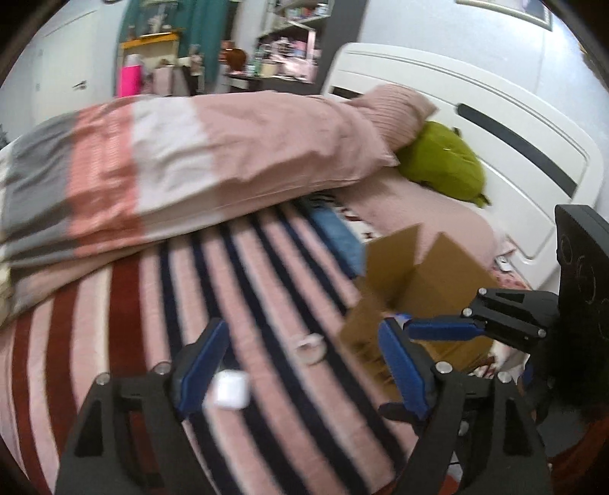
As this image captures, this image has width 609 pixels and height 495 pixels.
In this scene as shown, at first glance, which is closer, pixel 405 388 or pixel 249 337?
pixel 405 388

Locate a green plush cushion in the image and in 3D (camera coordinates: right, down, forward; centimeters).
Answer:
(443, 164), at (42.3, -28.1, 56.9)

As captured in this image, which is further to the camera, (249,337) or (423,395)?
(249,337)

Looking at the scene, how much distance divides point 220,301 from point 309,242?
9.31 inches

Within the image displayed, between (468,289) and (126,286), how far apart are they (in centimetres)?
57.1

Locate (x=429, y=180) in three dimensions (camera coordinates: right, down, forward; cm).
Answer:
(39.9, -24.3, 63.0)

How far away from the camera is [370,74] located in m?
0.897

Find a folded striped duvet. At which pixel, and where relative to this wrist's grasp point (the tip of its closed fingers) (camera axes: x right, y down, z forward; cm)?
[183, 160], offset (-23.5, -22.5, 25.5)

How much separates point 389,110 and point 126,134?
652mm

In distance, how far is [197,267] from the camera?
407 mm

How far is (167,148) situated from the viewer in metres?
0.369

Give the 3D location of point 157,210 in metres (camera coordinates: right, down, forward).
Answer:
(-0.276, -0.088, 0.371)

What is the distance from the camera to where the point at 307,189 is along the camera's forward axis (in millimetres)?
537

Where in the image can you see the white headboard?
(495,126)

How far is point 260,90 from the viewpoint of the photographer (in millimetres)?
1138

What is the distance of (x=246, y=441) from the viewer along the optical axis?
0.716 feet

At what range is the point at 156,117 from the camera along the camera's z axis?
0.383 meters

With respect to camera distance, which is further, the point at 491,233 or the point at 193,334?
the point at 491,233

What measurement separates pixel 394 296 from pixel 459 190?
467 millimetres

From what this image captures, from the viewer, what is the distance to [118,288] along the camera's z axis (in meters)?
0.326
